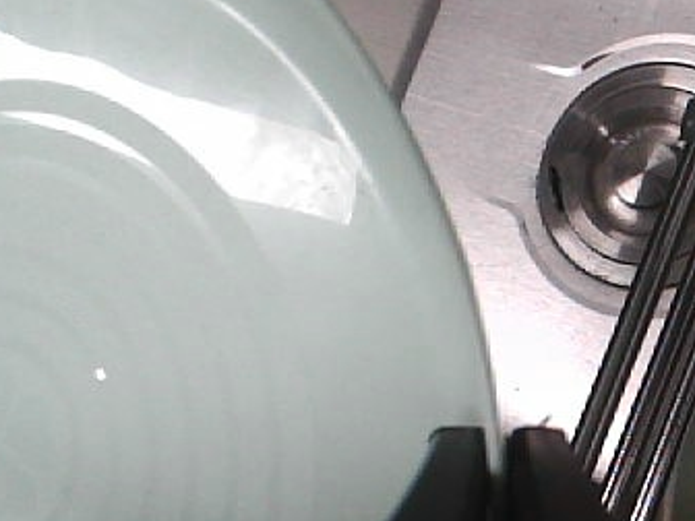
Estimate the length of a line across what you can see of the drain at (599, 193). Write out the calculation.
True size ≈ 10.3 cm
Edges: (577, 267), (638, 65)
Size in pixels = √((638 - 577)² + (267 - 65)²) = 211 px
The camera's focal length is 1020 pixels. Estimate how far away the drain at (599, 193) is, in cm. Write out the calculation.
Depth = focal length · true size / size in pixels = 1020 · 10.3 / 211 = 49.8 cm
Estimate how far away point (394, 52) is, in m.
0.561
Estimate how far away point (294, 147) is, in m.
0.133
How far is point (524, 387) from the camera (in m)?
0.490
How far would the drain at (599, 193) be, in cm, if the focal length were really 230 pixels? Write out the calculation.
Depth = focal length · true size / size in pixels = 230 · 10.3 / 211 = 11.2 cm
